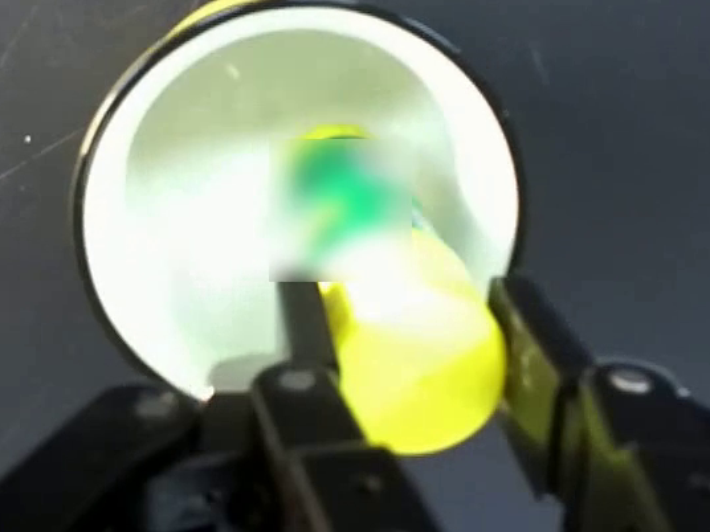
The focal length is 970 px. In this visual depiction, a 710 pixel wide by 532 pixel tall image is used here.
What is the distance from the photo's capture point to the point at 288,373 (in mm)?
129

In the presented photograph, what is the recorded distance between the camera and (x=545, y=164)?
0.30 meters

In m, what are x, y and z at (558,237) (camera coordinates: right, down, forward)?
(0.061, -0.009, 0.309)

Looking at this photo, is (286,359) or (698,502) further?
(286,359)

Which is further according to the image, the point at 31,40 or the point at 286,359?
the point at 31,40

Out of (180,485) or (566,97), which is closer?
(180,485)

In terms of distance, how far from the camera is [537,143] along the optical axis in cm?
29.7

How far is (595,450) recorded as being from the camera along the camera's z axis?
127 millimetres

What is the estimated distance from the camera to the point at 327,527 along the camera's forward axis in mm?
93

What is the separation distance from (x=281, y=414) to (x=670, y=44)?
8.40 inches

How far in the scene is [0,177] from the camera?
279 millimetres

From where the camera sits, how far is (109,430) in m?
0.11

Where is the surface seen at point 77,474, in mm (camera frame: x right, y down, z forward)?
(-30, 23, 104)

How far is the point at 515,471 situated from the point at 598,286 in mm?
71

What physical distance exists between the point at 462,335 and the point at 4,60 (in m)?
0.17

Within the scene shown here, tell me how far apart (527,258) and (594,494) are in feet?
0.61

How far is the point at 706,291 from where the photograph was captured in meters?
0.32

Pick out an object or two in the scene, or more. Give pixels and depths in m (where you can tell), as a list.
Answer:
- glue stick (425, 400): 0.157 m
- mug (204, 213)
